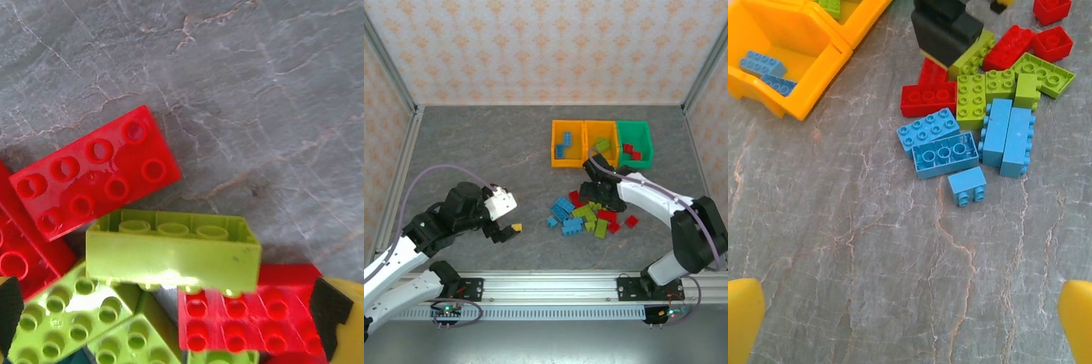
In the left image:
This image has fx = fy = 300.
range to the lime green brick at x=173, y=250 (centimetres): 10.8
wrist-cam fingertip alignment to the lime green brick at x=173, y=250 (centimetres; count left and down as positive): [-0.3, -0.2]
